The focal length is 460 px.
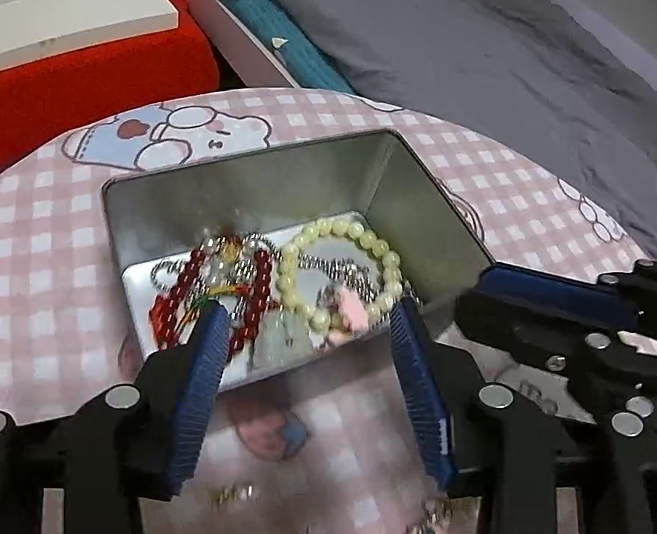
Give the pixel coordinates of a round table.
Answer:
(25, 272)

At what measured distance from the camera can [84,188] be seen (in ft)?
0.770

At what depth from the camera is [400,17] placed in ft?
2.885

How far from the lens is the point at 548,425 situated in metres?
0.071

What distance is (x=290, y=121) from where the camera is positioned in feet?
0.981

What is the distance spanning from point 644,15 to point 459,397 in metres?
1.638

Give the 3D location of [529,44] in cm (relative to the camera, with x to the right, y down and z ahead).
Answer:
(49.5, -51.7, 94.0)

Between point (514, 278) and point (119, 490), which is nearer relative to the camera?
point (119, 490)

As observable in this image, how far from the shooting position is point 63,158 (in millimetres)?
242

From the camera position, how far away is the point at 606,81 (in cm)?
94.3

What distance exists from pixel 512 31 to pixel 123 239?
1.106m

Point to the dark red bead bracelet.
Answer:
(248,291)

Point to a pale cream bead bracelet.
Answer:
(344, 250)

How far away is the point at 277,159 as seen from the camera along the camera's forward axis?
0.199 meters

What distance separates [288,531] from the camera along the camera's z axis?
0.553 ft

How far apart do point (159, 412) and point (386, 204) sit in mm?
185

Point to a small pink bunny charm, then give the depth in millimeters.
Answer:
(349,313), 226 millimeters

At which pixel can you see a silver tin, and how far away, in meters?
(411, 213), 0.225 meters

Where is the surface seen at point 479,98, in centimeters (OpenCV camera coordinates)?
(28.0, -30.1, 76.8)

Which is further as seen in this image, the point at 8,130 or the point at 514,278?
the point at 8,130

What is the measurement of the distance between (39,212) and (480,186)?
289mm

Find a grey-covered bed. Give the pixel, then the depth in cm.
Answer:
[470,35], 90.3 cm

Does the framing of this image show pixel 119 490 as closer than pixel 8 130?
Yes
